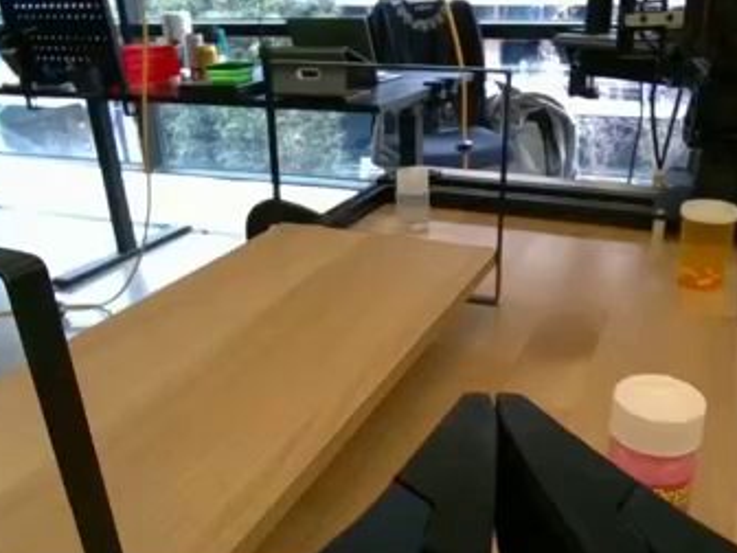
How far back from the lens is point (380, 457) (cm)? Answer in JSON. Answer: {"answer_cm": 38.8}
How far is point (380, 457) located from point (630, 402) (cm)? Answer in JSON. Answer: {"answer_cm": 14.9}
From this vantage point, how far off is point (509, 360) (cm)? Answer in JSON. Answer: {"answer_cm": 48.2}
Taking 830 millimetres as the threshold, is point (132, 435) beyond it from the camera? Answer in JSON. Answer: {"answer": false}
